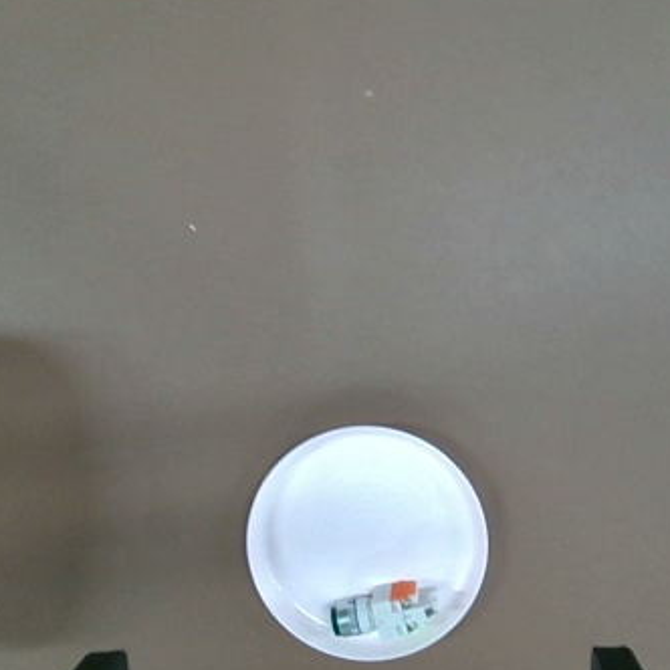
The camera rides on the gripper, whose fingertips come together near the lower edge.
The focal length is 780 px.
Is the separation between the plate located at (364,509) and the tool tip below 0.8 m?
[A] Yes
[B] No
A
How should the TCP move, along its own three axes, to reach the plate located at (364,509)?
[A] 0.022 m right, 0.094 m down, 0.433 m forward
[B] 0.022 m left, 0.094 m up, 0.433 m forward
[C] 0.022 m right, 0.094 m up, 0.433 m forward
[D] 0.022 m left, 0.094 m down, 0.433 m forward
D
